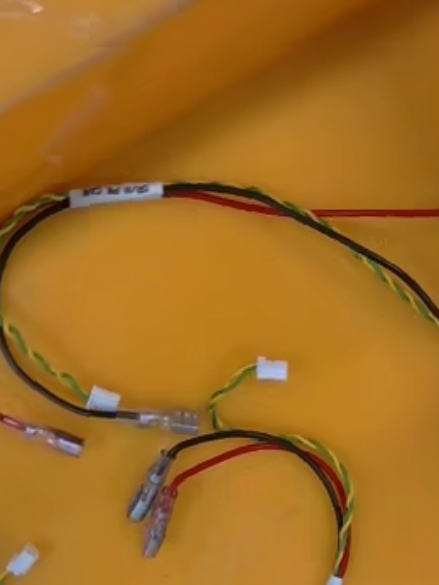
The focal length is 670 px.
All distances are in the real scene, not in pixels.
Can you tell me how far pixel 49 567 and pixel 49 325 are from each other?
7.2 centimetres

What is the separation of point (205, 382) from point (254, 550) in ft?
0.173

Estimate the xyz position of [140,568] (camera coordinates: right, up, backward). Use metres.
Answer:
(-0.023, -0.082, -0.191)

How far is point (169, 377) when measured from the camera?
0.184 meters

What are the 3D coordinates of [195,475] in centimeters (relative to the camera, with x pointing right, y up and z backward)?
(-0.7, -5.2, -18.7)

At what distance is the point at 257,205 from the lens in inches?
7.01

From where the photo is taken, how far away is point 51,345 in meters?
0.185

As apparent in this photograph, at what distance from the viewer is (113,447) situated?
0.187m

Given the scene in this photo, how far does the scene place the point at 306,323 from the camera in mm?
181

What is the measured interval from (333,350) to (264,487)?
0.044 metres

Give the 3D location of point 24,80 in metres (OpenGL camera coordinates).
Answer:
(-0.032, 0.034, -0.115)

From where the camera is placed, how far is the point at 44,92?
0.118 meters

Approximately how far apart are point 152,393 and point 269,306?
0.040m

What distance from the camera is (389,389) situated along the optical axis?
0.182 meters

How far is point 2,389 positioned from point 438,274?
0.123 m

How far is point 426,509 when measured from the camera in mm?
186

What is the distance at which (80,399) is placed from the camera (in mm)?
185
